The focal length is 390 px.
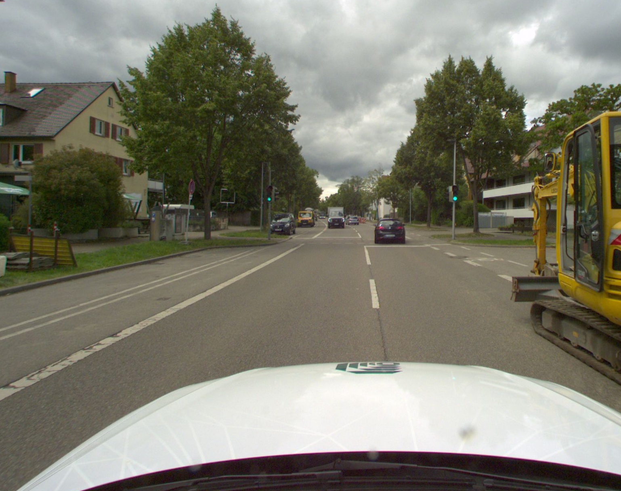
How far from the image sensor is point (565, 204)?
4224 millimetres

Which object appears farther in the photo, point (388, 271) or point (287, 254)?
point (287, 254)

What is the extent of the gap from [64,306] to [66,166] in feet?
44.2

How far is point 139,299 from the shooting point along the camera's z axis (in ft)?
26.0

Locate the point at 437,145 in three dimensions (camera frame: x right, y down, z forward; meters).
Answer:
(8.88, -6.82, 25.65)

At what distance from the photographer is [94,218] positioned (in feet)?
64.9

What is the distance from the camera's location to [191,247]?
18.0 m

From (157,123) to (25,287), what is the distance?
946cm

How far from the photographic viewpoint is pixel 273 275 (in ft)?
34.4

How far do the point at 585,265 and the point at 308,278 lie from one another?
6.96 meters

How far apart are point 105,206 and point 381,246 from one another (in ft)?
43.7

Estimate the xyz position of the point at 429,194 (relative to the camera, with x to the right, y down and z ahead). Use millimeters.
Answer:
(13460, -5576, 42136)

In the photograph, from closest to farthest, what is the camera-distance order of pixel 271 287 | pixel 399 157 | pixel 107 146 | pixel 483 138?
pixel 271 287
pixel 483 138
pixel 107 146
pixel 399 157

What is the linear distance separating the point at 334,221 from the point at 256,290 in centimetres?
4005

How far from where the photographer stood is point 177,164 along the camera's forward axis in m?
19.4

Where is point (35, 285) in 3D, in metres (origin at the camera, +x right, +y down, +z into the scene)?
(-5.82, 0.80, 9.46)

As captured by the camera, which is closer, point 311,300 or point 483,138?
point 311,300

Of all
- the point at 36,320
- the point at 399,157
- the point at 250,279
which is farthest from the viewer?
the point at 399,157

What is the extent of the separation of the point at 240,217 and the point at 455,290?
4712cm

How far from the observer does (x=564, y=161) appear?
4.16 metres

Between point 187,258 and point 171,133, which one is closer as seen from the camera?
point 187,258

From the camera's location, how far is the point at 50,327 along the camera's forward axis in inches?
241

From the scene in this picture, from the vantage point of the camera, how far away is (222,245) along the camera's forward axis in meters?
19.9
